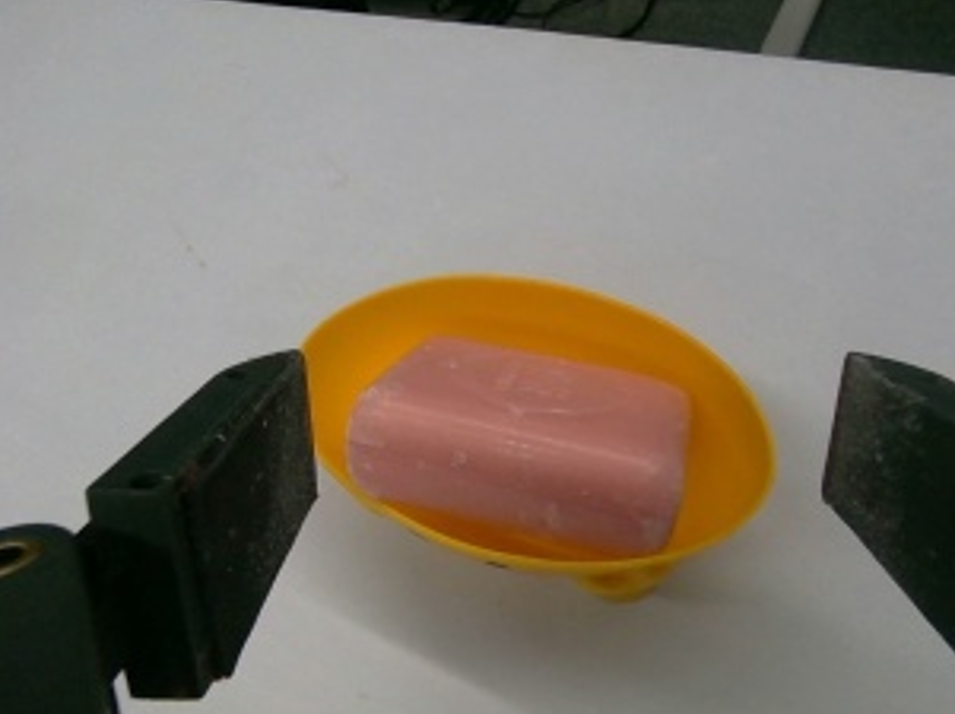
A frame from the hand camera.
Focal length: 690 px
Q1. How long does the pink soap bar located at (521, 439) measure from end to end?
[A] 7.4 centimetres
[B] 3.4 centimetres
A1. [A] 7.4 centimetres

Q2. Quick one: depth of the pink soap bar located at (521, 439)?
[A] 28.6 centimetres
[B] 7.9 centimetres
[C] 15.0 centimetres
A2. [C] 15.0 centimetres

